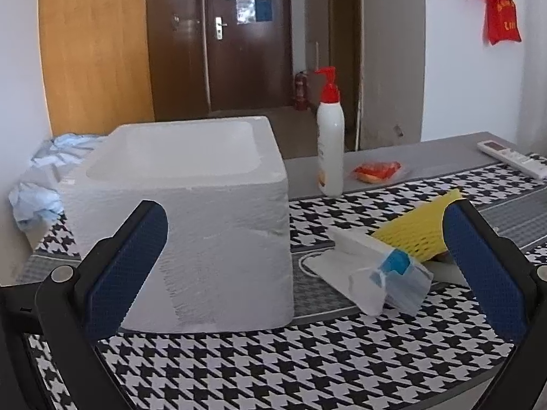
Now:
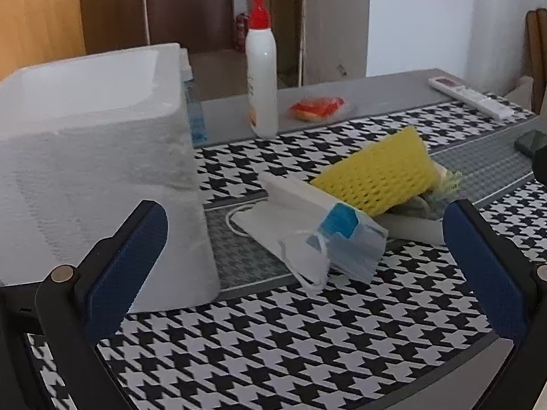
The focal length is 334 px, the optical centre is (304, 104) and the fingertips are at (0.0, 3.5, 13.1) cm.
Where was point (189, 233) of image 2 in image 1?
[282, 268]
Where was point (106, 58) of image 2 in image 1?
[203, 125]
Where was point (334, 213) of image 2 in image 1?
[391, 257]
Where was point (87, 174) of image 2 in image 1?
[213, 221]
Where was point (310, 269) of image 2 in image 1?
[368, 302]
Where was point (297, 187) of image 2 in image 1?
[360, 238]
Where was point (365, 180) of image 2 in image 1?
[417, 233]
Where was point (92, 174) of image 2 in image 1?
[217, 221]
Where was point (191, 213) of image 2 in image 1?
[285, 253]
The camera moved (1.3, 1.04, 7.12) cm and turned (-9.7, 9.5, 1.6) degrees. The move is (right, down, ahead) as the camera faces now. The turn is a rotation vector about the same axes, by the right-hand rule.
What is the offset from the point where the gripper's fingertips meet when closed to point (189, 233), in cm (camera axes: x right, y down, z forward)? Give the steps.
In image 1: (282, 268)
Lens distortion: too large to triangulate
Depth ≈ 18.2 cm
Right of the camera ≈ -6.9 cm
Down from the camera ≈ 7.7 cm
From the fingertips = (right, down, depth) - fingertips = (-6.9, 7.7, 18.2) - (0.0, 3.5, 13.1) = (-6.9, 4.2, 5.1) cm
Would closing now pinch that exact spot? no
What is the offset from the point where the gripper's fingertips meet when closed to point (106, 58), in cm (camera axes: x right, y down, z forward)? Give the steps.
In image 1: (203, 125)
Lens distortion: too large to triangulate
Depth ≈ 26.7 cm
Right of the camera ≈ -18.3 cm
Down from the camera ≈ -4.3 cm
From the fingertips = (right, down, depth) - fingertips = (-18.3, -4.3, 26.7) - (0.0, 3.5, 13.1) = (-18.3, -7.8, 13.6) cm
Would closing now pinch that exact spot? no
